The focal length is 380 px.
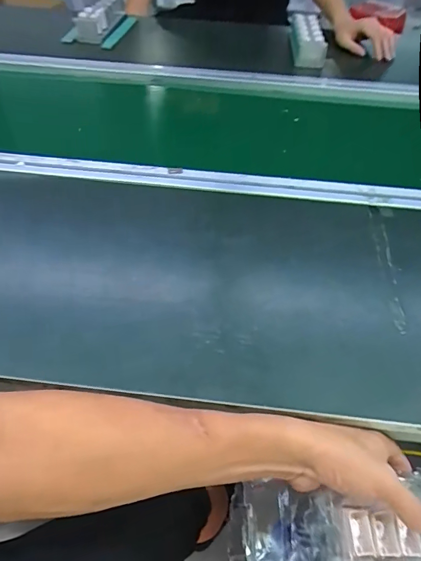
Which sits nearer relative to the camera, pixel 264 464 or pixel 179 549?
pixel 264 464

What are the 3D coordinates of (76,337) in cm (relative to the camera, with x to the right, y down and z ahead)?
(-31.5, 13.4, 89.5)

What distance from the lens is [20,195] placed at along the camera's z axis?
584 millimetres

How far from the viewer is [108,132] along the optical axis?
0.973 meters

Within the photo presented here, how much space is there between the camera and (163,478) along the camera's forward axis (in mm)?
276

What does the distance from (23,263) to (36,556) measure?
0.500m

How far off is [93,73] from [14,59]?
6.42 inches

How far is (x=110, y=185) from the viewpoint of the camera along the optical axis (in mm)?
549

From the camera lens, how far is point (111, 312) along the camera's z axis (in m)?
0.862

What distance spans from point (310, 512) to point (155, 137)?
3.038ft

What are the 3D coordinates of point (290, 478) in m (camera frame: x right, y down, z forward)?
(0.067, 0.165, 0.318)

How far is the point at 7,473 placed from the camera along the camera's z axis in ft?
0.749

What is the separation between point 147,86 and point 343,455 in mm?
773

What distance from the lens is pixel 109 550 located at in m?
0.421

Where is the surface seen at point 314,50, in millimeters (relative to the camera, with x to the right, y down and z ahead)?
(216, -477, 791)

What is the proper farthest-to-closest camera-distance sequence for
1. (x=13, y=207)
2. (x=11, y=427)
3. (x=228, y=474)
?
(x=13, y=207) > (x=228, y=474) > (x=11, y=427)

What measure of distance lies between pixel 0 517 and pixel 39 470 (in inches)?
1.65

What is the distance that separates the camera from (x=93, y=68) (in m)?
0.782

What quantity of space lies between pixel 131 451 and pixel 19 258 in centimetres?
57.7

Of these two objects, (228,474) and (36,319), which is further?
(36,319)

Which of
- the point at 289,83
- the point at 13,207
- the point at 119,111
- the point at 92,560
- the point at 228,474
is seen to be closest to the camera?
the point at 228,474

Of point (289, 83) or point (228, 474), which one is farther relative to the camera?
point (289, 83)

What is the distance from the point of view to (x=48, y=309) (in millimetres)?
845
